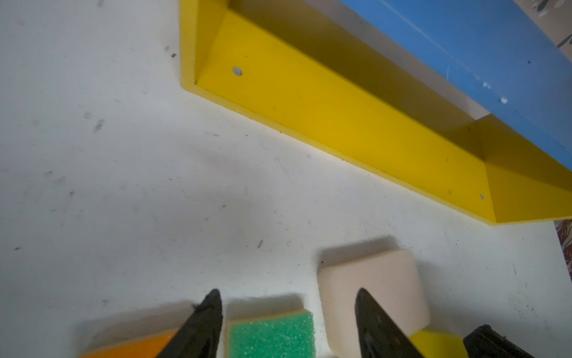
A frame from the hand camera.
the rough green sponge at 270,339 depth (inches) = 6.5
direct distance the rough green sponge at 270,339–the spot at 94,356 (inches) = 4.3
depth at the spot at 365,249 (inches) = 9.5
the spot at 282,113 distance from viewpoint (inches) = 9.0
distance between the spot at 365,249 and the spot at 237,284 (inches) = 5.7
